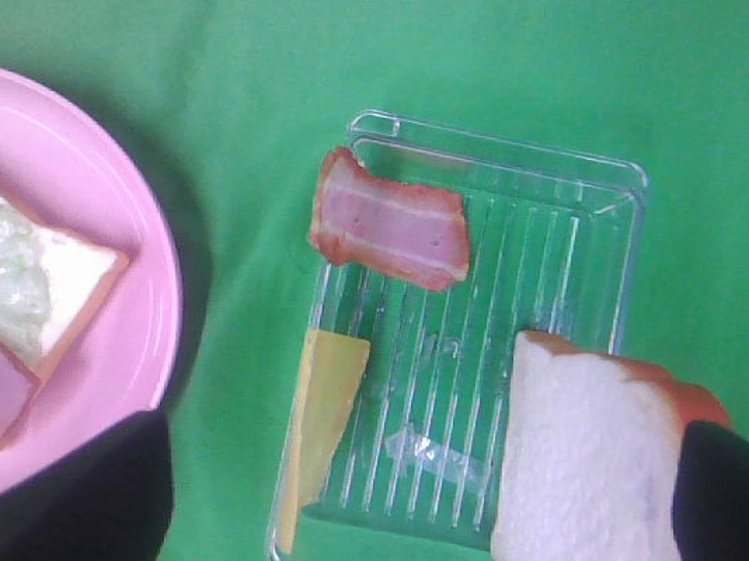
Which side would I find the plate at (48, 154) on relative to my fingers, left or right? left
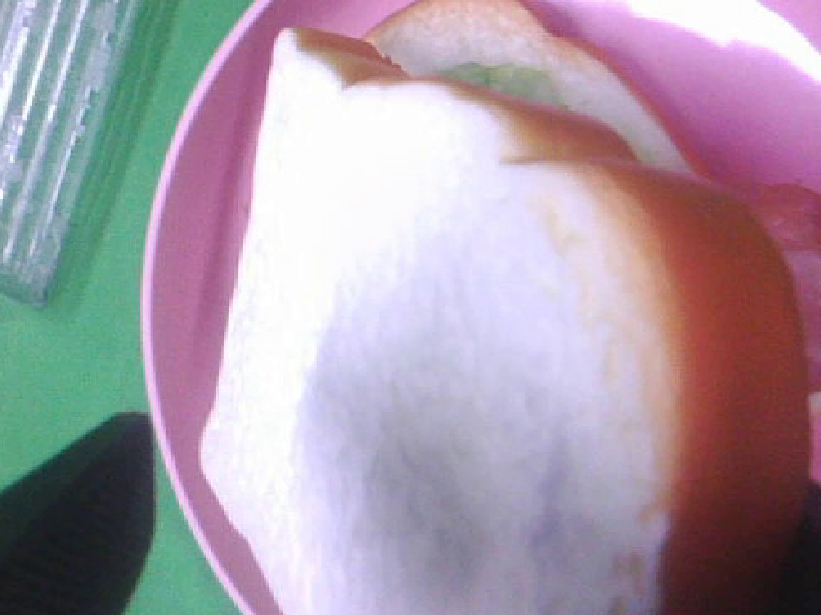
Which side would I find the white bread slice at (482, 25) on relative to my fingers, left or right? right
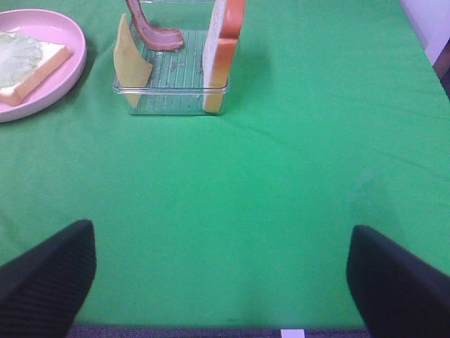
Which side would I find the bacon strip on relative to my fingers, left or right? left
